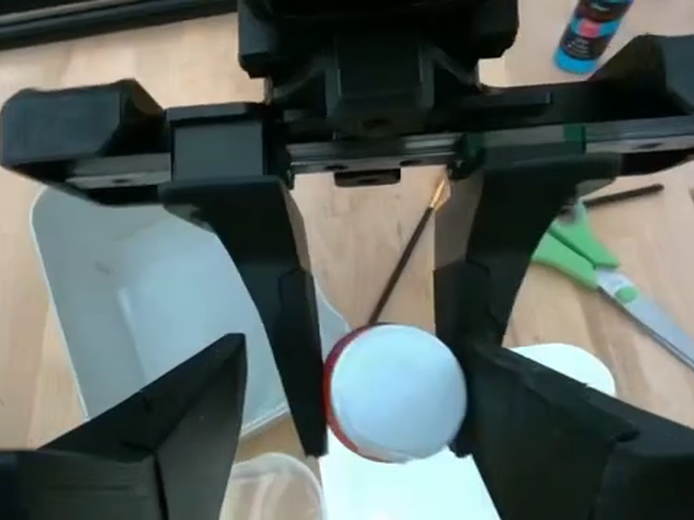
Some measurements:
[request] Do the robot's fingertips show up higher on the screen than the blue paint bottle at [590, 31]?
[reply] No.
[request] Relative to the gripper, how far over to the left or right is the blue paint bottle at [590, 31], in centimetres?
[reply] Right 20 centimetres.
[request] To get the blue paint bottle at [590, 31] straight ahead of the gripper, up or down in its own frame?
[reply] Up.
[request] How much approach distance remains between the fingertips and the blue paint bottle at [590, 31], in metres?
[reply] 0.28 metres.
